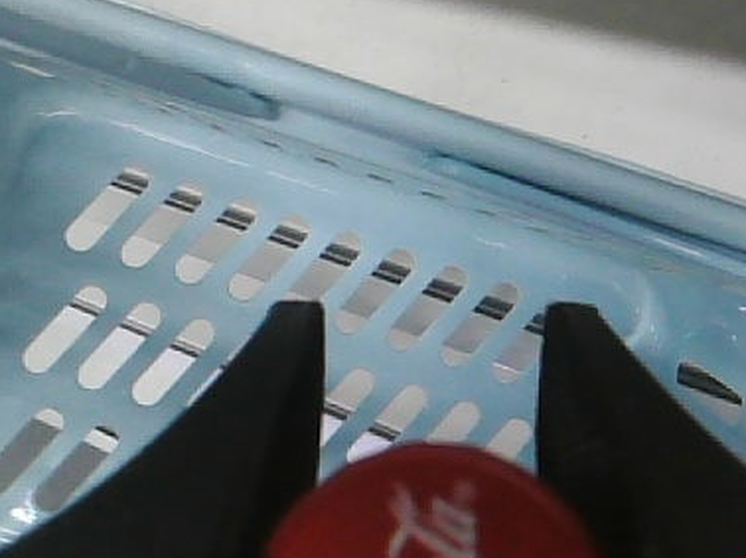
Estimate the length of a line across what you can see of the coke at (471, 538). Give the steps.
Physical span: about 2.3 cm
Edge pixels: (271, 538), (589, 538)
Span in pixels = 589 - 271 = 318 px
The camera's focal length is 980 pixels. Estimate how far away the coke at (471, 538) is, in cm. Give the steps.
Distance from the camera = focal length * physical span / span in pixels = 980 * 2.3 / 318 = 7.1 cm
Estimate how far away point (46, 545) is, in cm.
6.8
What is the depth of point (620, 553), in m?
0.07
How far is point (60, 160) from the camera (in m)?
0.35
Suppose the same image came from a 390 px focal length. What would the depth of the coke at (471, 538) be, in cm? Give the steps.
Distance from the camera = focal length * physical span / span in pixels = 390 * 2.3 / 318 = 2.8 cm
